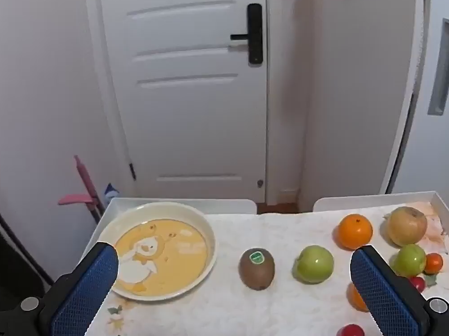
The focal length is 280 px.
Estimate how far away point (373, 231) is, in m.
0.433
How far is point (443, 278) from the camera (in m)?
0.323
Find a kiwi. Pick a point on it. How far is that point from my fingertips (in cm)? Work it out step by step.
Where the fingertips would meet: pixel (235, 238), depth ~ 13.1 cm
Kiwi: pixel (256, 269), depth ~ 35.3 cm
Forward = object depth - fingertip depth = 35.3 - 13.1 = 22.2 cm
Right of the fingertips ~ 2.9 cm
Down from the fingertips ~ 10.3 cm
Straight-line distance = sqrt(forward**2 + right**2 + down**2) = sqrt(22.2**2 + 2.9**2 + 10.3**2) = 24.6 cm
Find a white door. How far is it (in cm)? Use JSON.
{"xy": [188, 50], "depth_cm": 112.1}
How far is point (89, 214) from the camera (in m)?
1.112
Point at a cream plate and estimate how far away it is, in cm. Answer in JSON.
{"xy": [199, 227], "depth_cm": 44.8}
